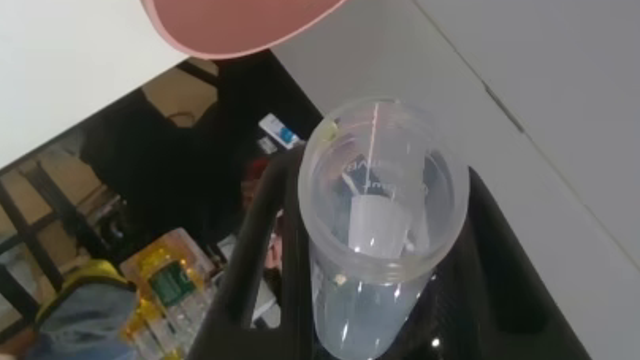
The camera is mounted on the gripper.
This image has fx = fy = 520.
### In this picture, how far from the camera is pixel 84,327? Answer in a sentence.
It's roughly 73.4 centimeters from the lens.

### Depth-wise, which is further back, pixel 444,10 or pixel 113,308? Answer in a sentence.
Pixel 113,308 is further.

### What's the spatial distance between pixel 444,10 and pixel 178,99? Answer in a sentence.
I'd say 109.0 centimeters.

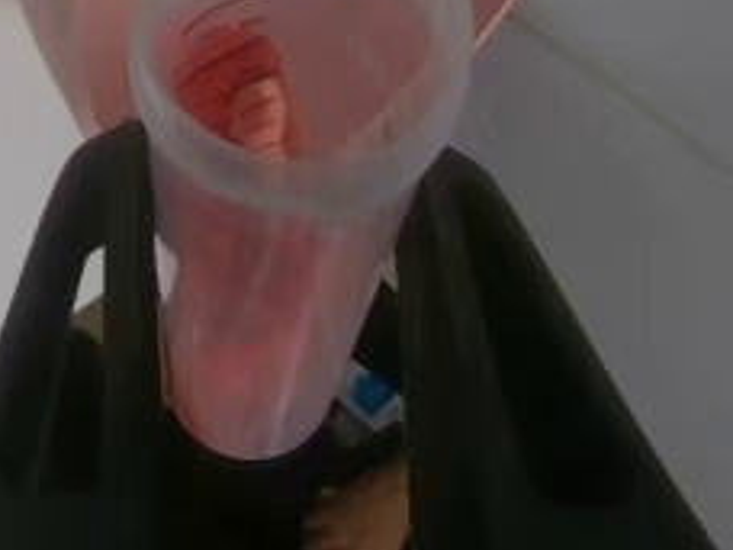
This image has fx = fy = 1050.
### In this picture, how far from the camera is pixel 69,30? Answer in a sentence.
It's roughly 17.9 centimeters from the lens.

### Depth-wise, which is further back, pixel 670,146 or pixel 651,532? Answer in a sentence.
Pixel 670,146 is further.

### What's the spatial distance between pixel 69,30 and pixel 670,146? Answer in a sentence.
I'd say 29.9 centimeters.

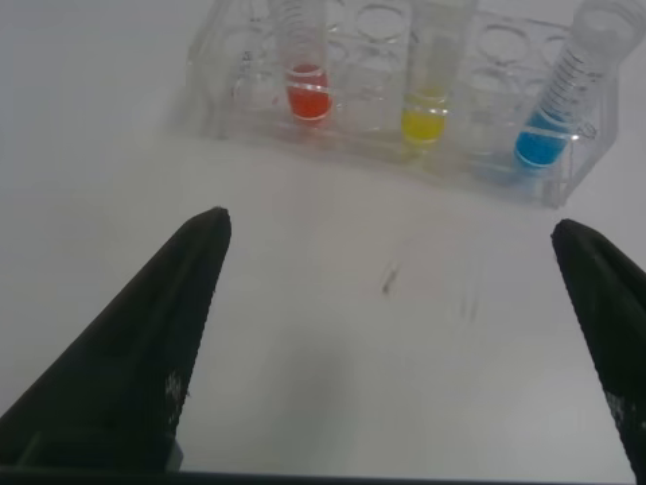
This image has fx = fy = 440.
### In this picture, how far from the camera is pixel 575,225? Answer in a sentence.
It's roughly 10.7 centimeters from the lens.

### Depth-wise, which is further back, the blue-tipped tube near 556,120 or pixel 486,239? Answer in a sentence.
Pixel 486,239 is further.

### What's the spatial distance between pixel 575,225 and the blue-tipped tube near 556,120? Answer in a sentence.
I'd say 15.0 centimeters.

